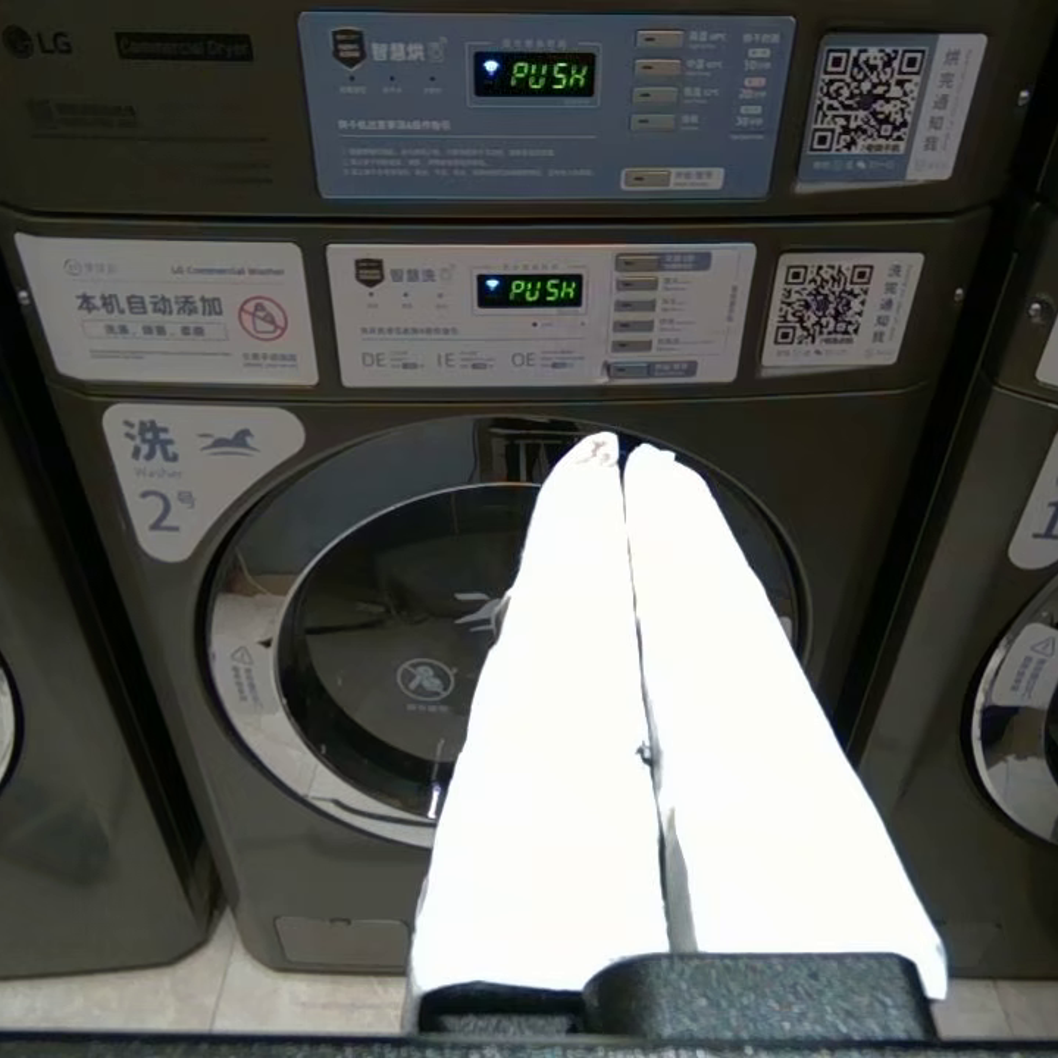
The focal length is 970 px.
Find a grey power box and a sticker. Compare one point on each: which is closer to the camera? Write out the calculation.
Grey power box: pixel (437, 108), depth ~ 56.2 cm
Sticker: pixel (169, 310), depth ~ 64.3 cm
Compare the depths: 56.2 < 64.3
Closer: grey power box
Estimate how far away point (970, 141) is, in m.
0.608
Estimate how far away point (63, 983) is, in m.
1.220
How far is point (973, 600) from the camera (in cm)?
84.2
